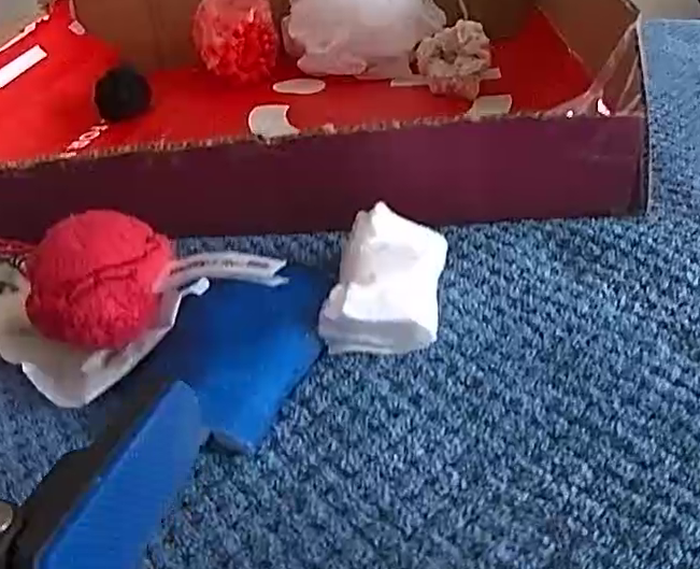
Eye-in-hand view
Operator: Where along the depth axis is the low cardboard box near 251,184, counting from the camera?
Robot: 219mm
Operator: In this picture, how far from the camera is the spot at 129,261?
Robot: 167mm
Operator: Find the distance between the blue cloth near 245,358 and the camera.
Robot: 165mm
